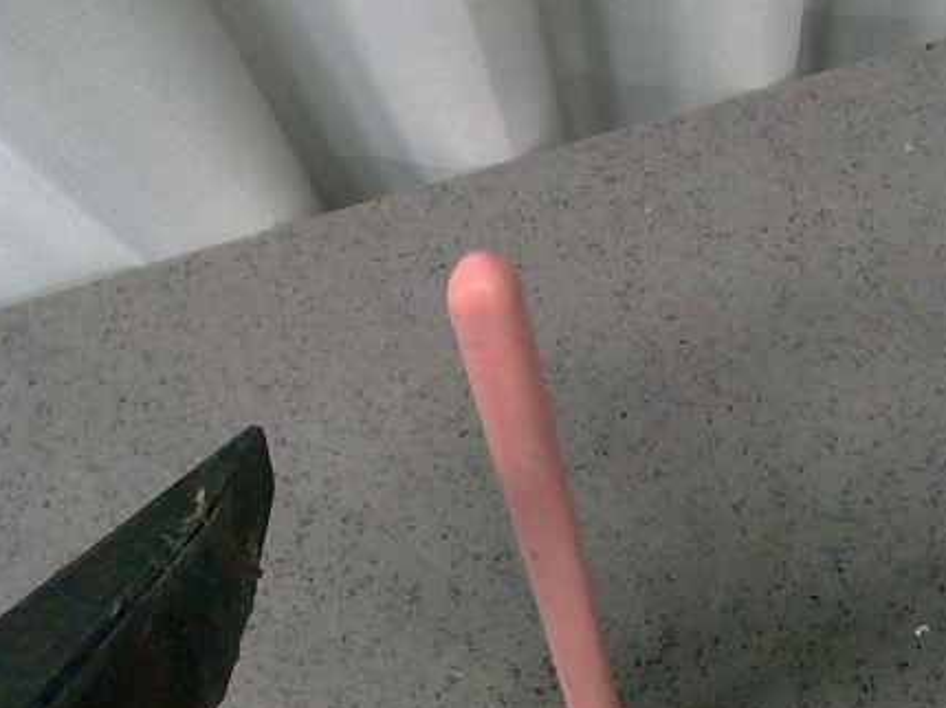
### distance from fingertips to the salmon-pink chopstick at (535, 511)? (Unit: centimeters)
1.1 centimeters

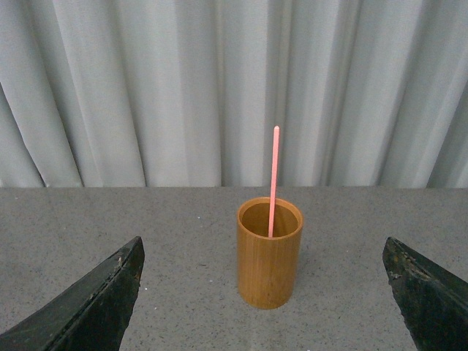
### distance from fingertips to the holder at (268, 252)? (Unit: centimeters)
24.4 centimeters

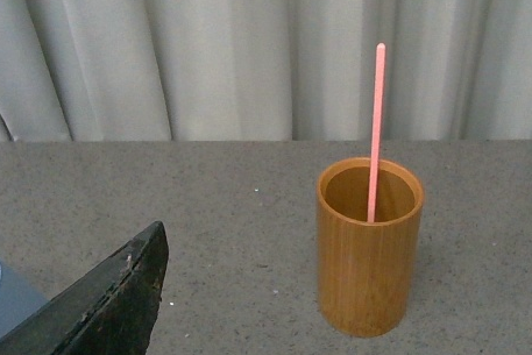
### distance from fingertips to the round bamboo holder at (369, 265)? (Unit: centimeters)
25.5 centimeters

